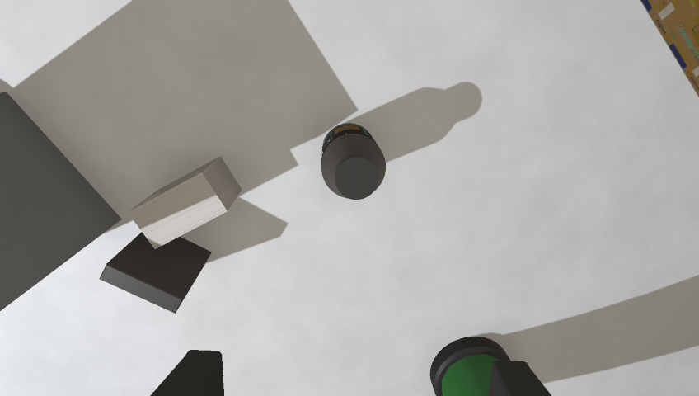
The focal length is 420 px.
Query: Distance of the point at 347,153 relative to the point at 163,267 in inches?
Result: 7.2
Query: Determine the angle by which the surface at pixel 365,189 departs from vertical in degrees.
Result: 90
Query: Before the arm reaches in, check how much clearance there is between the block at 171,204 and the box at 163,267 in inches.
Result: 0.5
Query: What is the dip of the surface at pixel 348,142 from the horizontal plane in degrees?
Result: 61
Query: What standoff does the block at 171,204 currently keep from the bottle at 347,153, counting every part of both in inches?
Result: 3.2
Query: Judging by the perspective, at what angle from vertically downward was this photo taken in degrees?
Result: 18
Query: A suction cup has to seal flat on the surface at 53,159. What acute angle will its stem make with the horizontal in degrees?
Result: 0
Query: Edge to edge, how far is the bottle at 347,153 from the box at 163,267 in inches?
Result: 5.6
